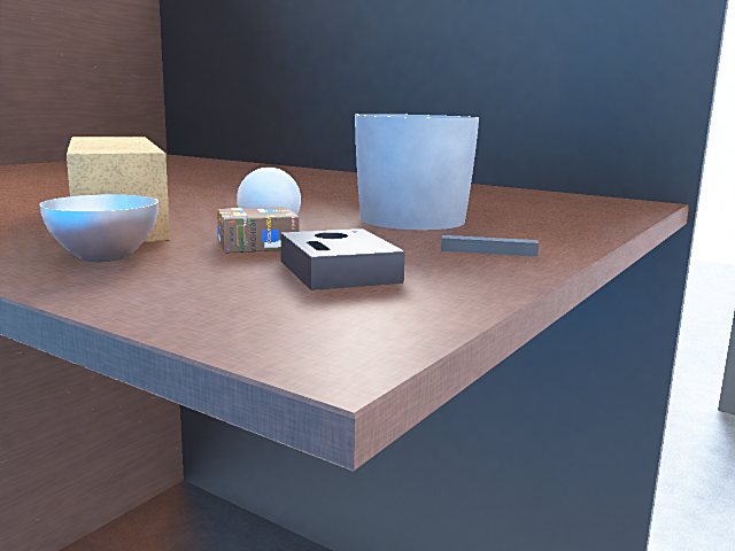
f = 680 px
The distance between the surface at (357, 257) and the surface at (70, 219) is 23.1 cm.
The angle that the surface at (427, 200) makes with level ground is 85 deg.
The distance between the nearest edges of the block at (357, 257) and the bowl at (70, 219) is 10.8 cm.
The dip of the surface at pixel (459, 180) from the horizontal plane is 85 deg.
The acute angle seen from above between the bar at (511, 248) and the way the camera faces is 81 deg.
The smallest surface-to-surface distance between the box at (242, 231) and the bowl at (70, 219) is 5.6 cm.
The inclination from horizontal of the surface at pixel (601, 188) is 90 deg.
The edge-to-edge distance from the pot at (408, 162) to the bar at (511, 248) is 9.1 cm.
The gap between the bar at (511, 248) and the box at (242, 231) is 13.4 cm.
